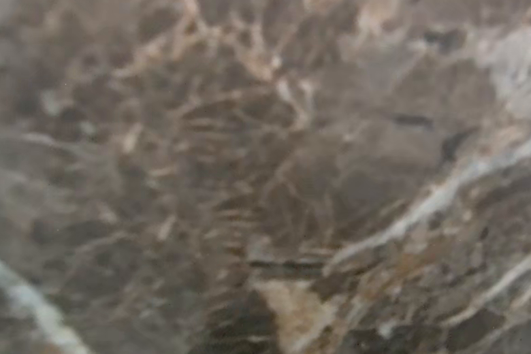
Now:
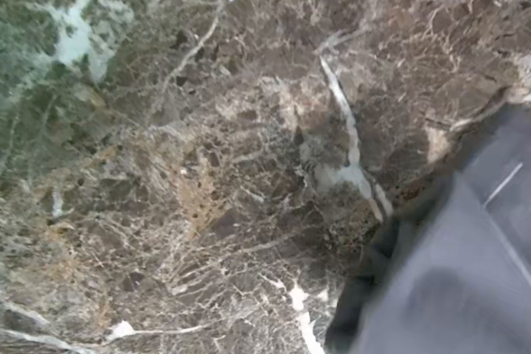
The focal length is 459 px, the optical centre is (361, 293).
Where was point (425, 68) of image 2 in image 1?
[203, 137]
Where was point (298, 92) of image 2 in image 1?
out of view
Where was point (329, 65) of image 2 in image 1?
out of view
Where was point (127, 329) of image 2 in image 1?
out of view
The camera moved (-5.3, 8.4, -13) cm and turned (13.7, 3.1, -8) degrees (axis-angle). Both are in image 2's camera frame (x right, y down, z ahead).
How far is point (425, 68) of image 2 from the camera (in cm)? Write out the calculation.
Same point in image 1: (203, 137)
Lens distortion: small, but non-square pixels can throw off triangulation
Estimated depth ≈ 20.0 cm
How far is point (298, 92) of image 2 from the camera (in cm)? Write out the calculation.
Same point in image 1: out of view, so can't triangulate
Estimated depth ≈ 19.4 cm
